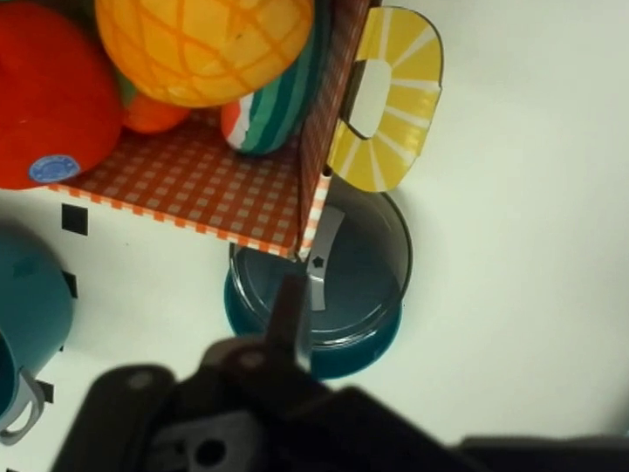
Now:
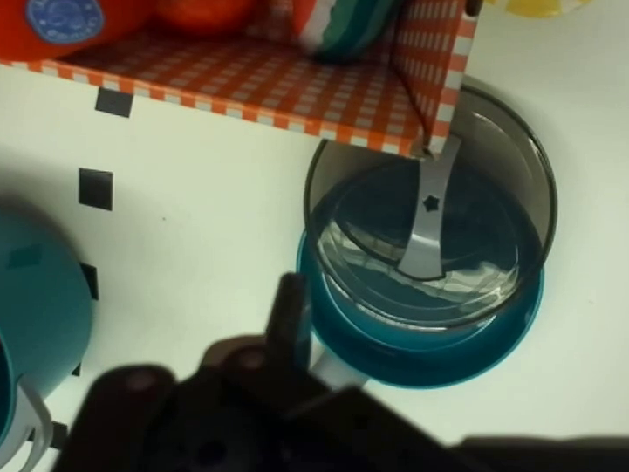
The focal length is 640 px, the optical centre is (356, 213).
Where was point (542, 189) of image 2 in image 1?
[404, 248]
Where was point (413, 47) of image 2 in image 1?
[305, 158]
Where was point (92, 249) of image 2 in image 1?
[71, 262]
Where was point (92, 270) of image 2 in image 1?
[71, 276]
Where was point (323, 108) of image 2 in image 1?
[231, 218]
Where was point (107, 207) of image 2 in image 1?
[84, 232]
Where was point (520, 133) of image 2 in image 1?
[388, 208]
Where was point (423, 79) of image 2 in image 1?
[304, 194]
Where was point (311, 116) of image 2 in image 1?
[221, 227]
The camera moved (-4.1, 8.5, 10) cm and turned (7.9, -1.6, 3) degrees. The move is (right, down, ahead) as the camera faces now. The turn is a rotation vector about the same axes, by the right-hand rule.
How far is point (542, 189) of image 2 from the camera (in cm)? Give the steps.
In image 1: (404, 248)
Lens distortion: small
With the camera's turn undone = (404, 248) rotated by (-7.9, 1.6, -3) degrees = (427, 335)
Disparity in y = 335 - 189 = 146 px
Pixels from centre = 335 - 213 = 122 px
Depth = (focal length × move down - pixels from centre × move ahead) / disparity = (640 × 8.5 - 122 × 10) / 146 = (5440 - 1220) / 146 = 4220 / 146 = 28.9 cm
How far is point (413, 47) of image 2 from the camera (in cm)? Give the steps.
In image 1: (305, 158)
Lens distortion: small
With the camera's turn undone = (305, 158) rotated by (-7.9, 1.6, -3) degrees = (323, 249)
Disparity in y = 249 - 47 = 202 px
Pixels from centre = 249 - 213 = 36 px
Depth = (focal length × move down - pixels from centre × move ahead) / disparity = (640 × 8.5 - 36 × 10) / 202 = (5440 - 360) / 202 = 5080 / 202 = 25.1 cm
